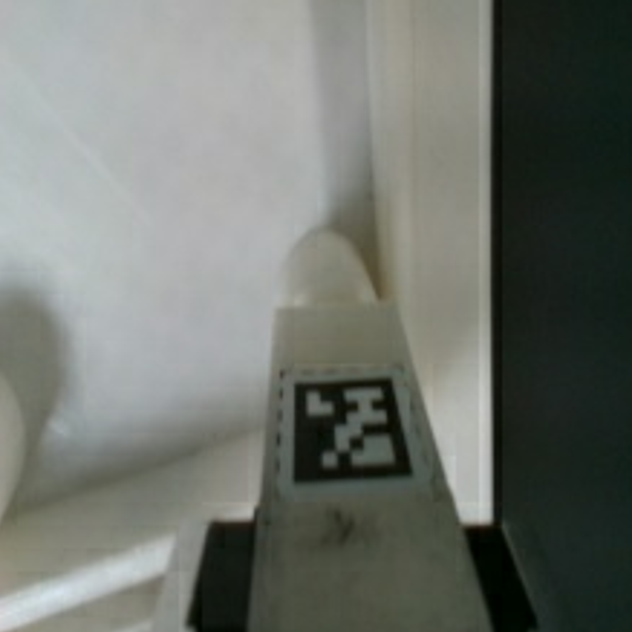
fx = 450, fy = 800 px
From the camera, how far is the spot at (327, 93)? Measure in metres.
0.138 m
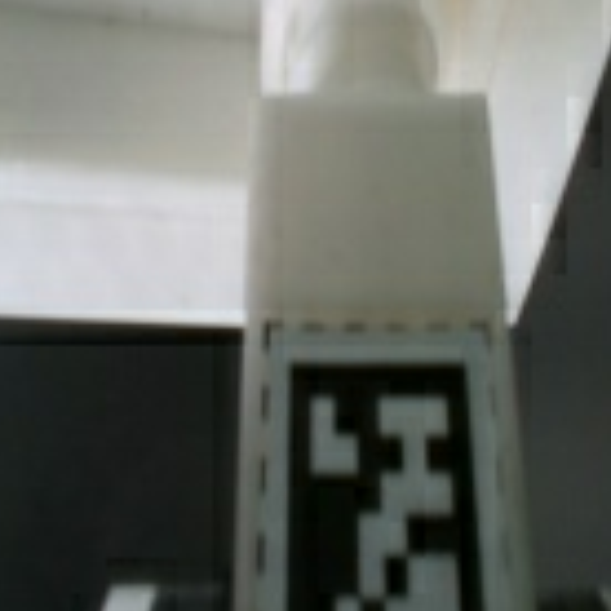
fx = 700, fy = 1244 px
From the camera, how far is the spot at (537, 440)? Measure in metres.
0.239 m
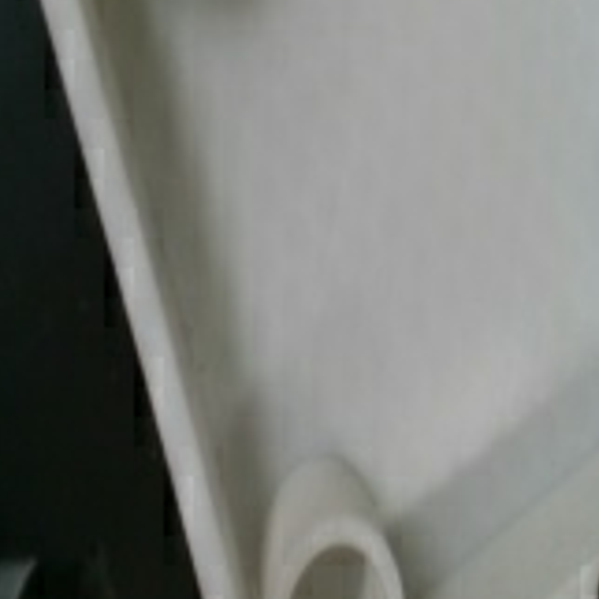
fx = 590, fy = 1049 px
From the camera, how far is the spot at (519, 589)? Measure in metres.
0.157 m
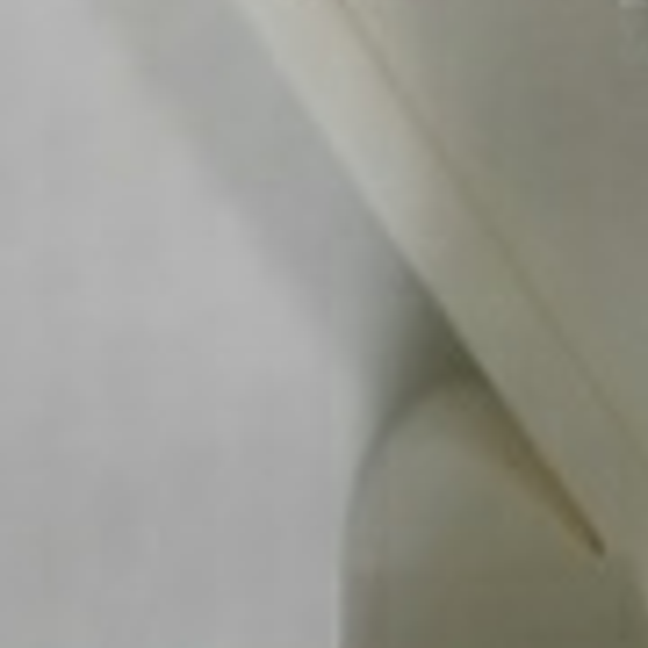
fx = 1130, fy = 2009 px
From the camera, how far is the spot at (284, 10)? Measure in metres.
0.115 m
